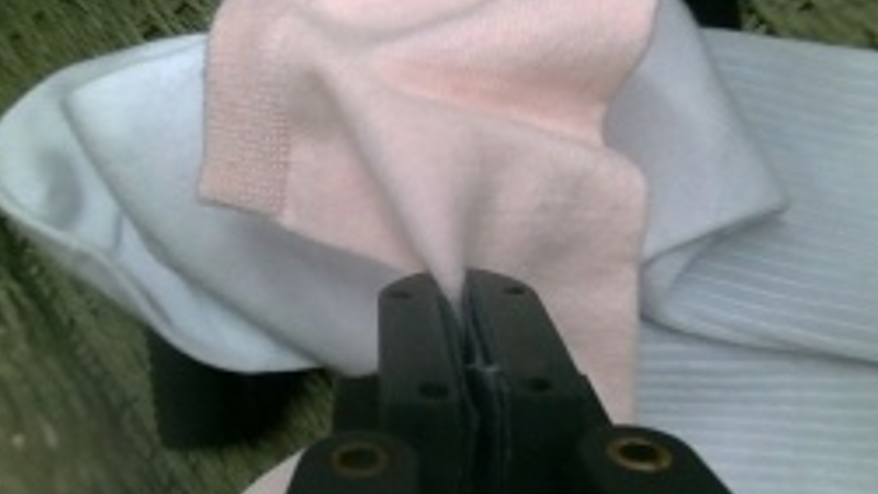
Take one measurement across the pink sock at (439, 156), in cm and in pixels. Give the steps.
Actual size ~ 7.1 cm
Edge pixels: (206, 141), (638, 169)
Size in pixels = sqrt((638 - 206)**2 + (169 - 141)**2) = 433 px
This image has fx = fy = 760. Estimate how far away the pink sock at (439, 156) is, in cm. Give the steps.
Distance = focal length * actual size / size in pixels = 760 * 7.1 / 433 = 12.5 cm
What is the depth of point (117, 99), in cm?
16.5
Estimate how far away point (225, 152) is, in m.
0.128
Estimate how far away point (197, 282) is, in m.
0.168
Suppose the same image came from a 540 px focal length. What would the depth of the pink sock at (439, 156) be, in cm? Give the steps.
Distance = focal length * actual size / size in pixels = 540 * 7.1 / 433 = 8.9 cm
